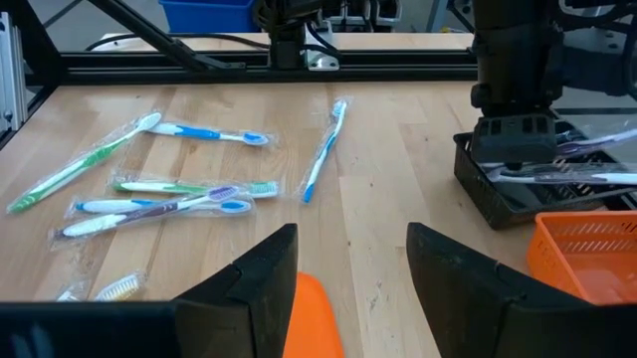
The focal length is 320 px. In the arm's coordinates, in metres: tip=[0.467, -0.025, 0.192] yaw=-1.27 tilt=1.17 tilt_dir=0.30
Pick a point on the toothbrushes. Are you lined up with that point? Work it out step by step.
Toothbrushes: at (163, 189)
Going straight down, the gripper lands: below the image
Gap right in the image ≈ -0.183 m
Gap up in the image ≈ 0.182 m
Image right, in the arm's axes = (cos(yaw), sin(yaw)) = (cos(-1.27), sin(-1.27)) = (0.296, -0.955)
Image up, in the arm's axes = (-sin(yaw), cos(yaw)) = (0.955, 0.296)
Move = gap right · image right + gap up · image up = -0.183 · (0.296, -0.955) + 0.182 · (0.955, 0.296) = (0.120, 0.229) m
Target = tip + move = (0.467, -0.025) + (0.120, 0.229) = (0.587, 0.204) m
Length of the move = √(0.120² + 0.229²) = 0.259 m
Lined up (within 0.02 m)? 0.259 ≥ 0.02, so no
